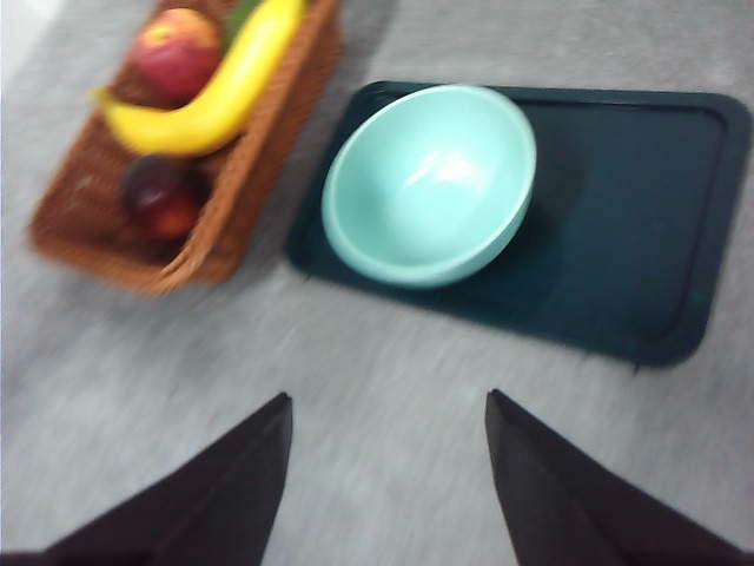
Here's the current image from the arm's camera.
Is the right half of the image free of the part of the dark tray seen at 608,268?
No.
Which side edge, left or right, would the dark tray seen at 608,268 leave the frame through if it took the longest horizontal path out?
Left.
